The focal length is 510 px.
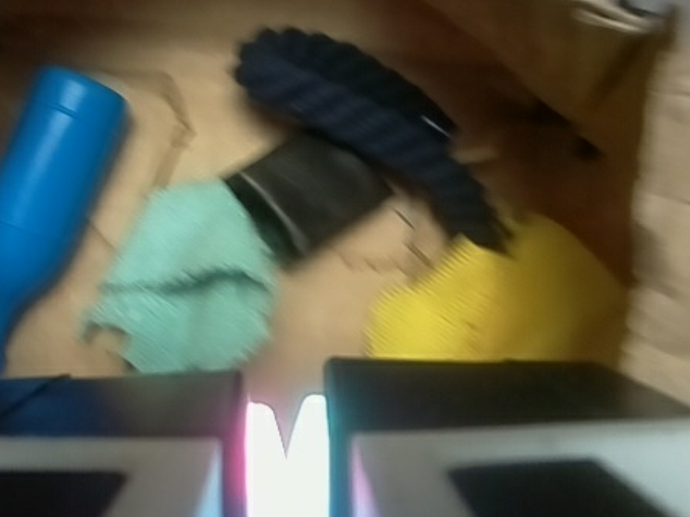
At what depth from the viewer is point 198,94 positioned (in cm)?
18.6

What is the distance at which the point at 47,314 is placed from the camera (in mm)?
174

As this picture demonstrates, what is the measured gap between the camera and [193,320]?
0.525 feet

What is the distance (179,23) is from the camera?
0.588 ft

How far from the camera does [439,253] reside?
0.207 meters

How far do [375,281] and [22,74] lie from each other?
0.521 feet

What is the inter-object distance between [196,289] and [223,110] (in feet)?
0.239

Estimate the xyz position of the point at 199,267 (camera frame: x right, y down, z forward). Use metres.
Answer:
(-0.044, 0.003, 0.154)

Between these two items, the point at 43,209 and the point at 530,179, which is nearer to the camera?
the point at 43,209

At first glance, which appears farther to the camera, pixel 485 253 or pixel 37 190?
pixel 485 253

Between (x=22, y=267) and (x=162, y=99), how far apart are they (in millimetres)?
80

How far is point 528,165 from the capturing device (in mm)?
208

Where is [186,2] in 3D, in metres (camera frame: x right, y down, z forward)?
(-0.057, -0.094, 0.174)

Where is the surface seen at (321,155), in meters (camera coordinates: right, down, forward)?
(-0.007, -0.035, 0.175)

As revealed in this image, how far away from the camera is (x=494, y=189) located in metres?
0.202

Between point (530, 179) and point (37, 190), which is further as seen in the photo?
point (530, 179)

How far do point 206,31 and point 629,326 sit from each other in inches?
6.49

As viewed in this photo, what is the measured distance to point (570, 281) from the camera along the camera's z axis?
7.16 inches

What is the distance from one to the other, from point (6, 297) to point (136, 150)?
6.9cm

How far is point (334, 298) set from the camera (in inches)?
8.02

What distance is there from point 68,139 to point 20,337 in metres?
0.077
